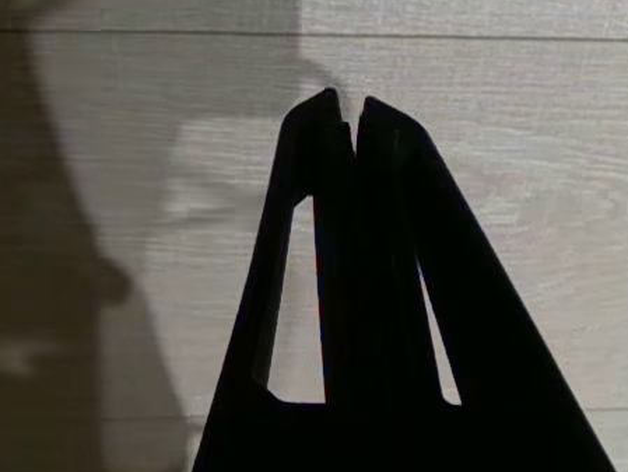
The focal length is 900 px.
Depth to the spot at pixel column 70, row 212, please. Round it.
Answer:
Around 14 in.
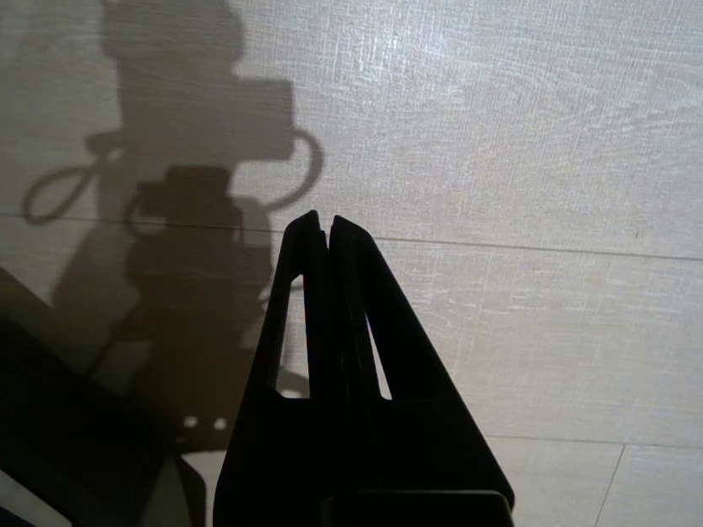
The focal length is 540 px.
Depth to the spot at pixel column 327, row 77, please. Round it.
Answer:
Around 16 in.
